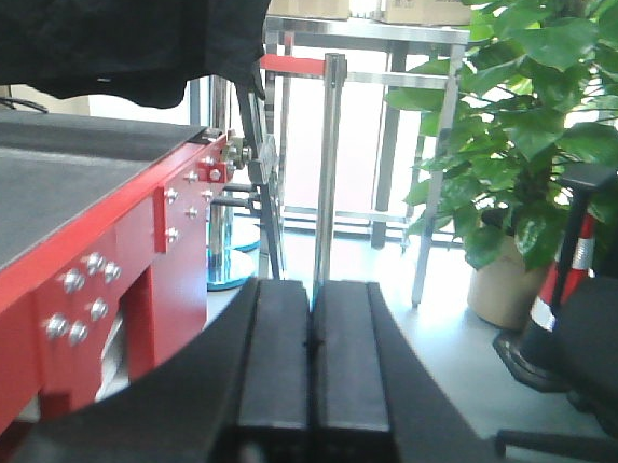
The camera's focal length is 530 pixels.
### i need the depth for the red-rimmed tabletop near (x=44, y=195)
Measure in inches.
22.2 inches.

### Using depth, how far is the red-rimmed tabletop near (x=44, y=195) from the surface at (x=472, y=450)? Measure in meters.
0.583 meters.

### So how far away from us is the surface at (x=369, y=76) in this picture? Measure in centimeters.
159.1 centimeters.

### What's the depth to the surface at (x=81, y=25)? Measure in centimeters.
66.3 centimeters.

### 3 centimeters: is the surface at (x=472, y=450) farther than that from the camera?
Yep.

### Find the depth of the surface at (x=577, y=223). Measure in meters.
1.090 meters.

